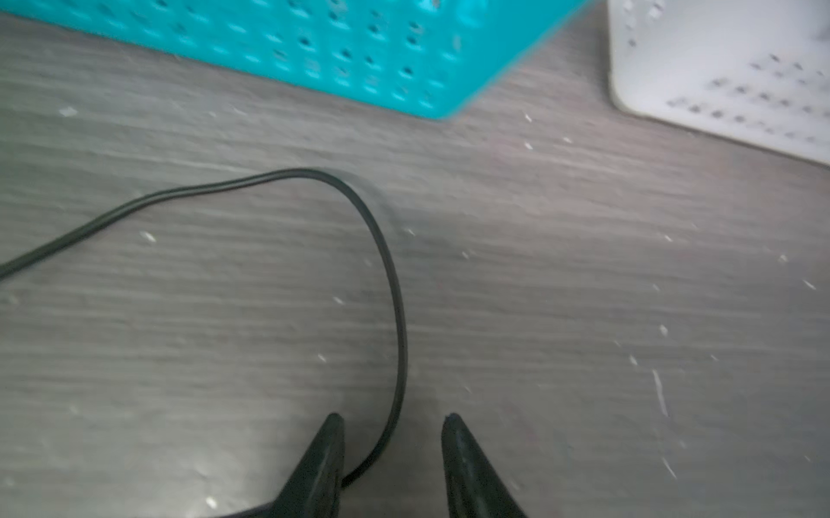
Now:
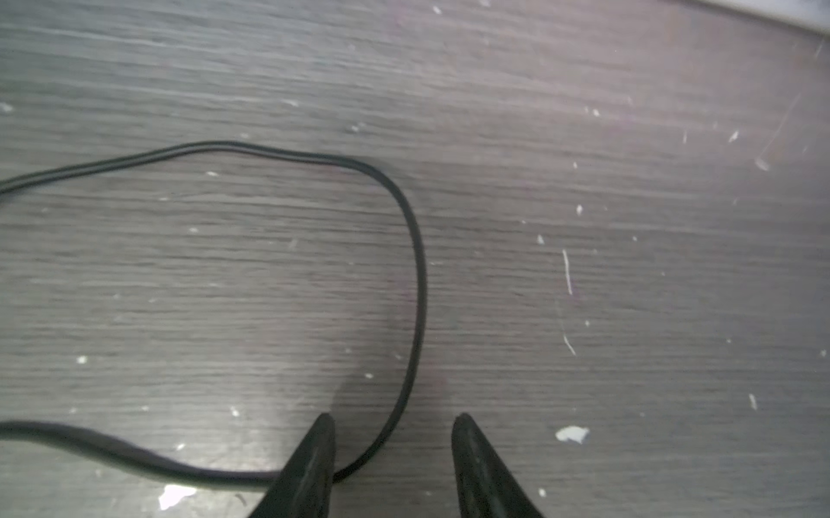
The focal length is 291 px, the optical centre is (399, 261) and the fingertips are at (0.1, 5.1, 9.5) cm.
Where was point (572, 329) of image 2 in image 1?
[670, 451]
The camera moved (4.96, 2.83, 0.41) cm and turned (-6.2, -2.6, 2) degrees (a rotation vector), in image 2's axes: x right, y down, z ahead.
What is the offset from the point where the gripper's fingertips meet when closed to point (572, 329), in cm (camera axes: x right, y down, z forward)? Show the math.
Same point in image 1: (670, 451)
Lens distortion: small
Corrected for the turn = (670, 451) rotated by (6.2, 2.6, -2) degrees = (684, 407)
Disparity in x = 684 - 572 = 112 px
Pixels from centre = 684 - 399 = 285 px
Depth = (focal length * move right - pixels from centre * move ahead) / disparity = (291 * 4.96 - 285 * 0.41) / 112 = (1443.36 - 116.85) / 112 = 1326.51 / 112 = 11.8 cm
Right of the camera ~ 7.0 cm
Down from the camera ~ 2.6 cm
From the fingertips = (right, down, depth) - fingertips = (7.0, 2.6, 11.8) - (0.1, 5.1, 9.5) = (6.9, -2.5, 2.3) cm
If I closed now, would that point be between the fingertips? no
